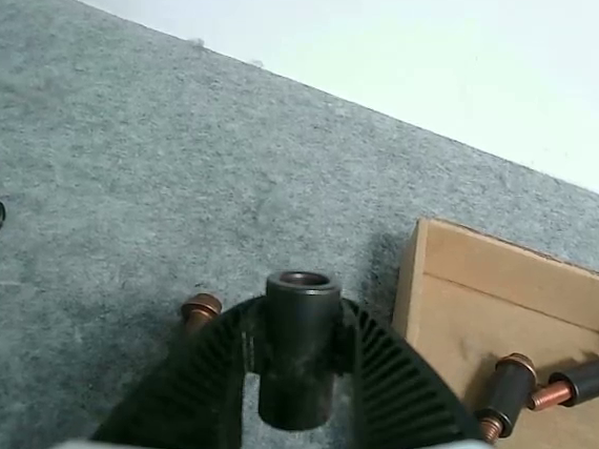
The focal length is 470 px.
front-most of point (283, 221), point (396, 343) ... point (396, 343)
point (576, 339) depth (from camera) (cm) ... 28
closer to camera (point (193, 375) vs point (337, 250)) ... point (193, 375)
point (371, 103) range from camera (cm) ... 45
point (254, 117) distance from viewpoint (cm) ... 39
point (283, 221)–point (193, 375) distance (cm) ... 21
